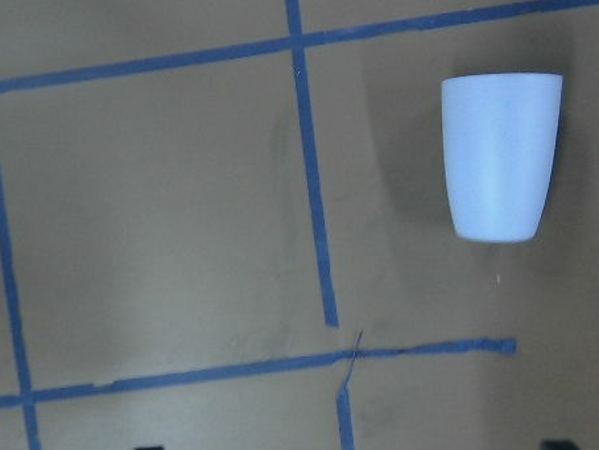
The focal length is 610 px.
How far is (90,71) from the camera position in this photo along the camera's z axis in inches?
18.38

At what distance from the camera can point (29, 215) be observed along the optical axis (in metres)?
0.472

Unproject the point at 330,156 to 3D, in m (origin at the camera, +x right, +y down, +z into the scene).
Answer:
(0.023, -0.052, 0.461)

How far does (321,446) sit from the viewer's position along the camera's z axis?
46.8cm

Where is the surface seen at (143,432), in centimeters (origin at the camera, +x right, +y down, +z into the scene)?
(-12.2, 16.1, 47.3)

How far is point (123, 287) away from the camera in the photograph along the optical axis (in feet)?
1.544

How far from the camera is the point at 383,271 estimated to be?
463 mm

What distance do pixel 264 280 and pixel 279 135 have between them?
0.110m

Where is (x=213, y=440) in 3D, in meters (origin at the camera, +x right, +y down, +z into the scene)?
(-0.067, 0.167, 0.472)

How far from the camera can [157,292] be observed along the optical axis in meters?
0.470

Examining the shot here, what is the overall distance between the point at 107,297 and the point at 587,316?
36.5cm

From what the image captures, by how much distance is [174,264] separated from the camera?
0.469 m

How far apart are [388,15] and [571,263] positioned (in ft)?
0.756

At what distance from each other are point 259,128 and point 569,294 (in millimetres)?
265

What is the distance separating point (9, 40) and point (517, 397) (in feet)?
1.548

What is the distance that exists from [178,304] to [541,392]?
284 millimetres

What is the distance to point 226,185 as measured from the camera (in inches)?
18.31

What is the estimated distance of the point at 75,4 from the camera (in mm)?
466
